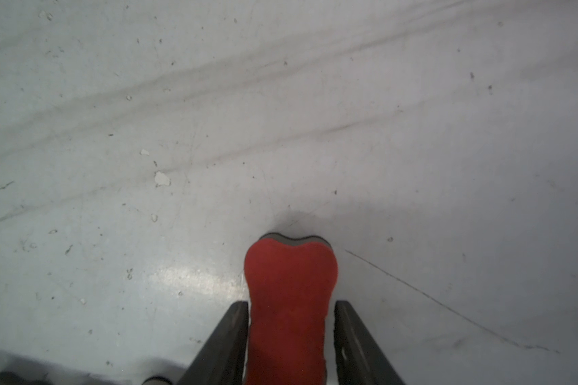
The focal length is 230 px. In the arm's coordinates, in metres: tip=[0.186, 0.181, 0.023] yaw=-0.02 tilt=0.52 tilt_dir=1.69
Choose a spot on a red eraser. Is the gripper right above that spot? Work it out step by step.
Red eraser: at (290, 279)
Spot straight below the gripper: (292, 314)
Offset right in the picture ≈ 0.000 m
Offset up in the picture ≈ 0.017 m
Picture right, in the arm's axes = (cos(yaw), sin(yaw)) = (cos(-0.02), sin(-0.02)) = (1.000, -0.020)
Picture up, in the arm's axes = (-sin(yaw), cos(yaw)) = (0.020, 1.000)
Move = offset right · picture right + offset up · picture up = 0.000 · (1.000, -0.020) + 0.017 · (0.020, 1.000) = (0.000, 0.017) m
Target = tip + move = (0.186, 0.181) + (0.000, 0.017) = (0.186, 0.198) m
Length of the move = √(0.000² + 0.017²) = 0.017 m
Lined up (within 0.02 m)? 0.017 < 0.02, so yes
